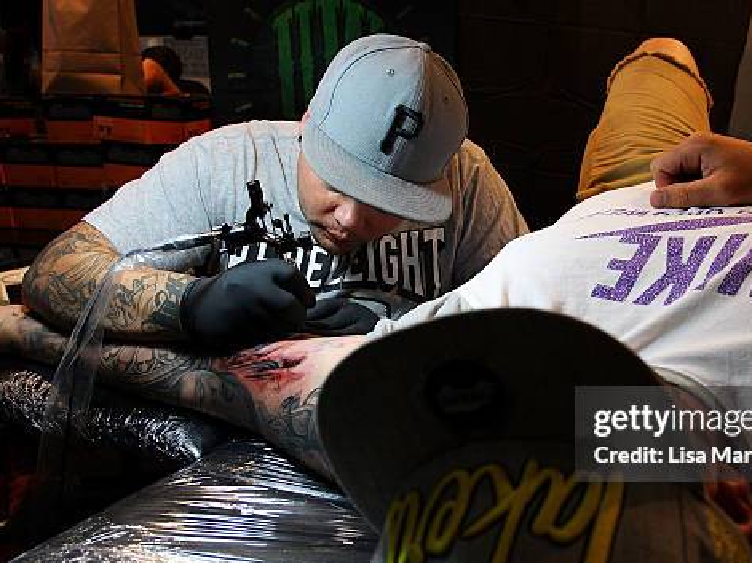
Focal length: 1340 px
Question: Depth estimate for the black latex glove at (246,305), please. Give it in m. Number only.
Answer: 1.553

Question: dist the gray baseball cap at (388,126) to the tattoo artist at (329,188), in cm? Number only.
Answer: 12.0

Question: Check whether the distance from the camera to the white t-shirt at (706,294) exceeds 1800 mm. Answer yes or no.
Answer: No.

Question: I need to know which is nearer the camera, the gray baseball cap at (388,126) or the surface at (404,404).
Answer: surface at (404,404)

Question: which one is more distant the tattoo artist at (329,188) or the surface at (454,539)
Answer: tattoo artist at (329,188)

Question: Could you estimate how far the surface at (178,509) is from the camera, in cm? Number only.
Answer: 139.3

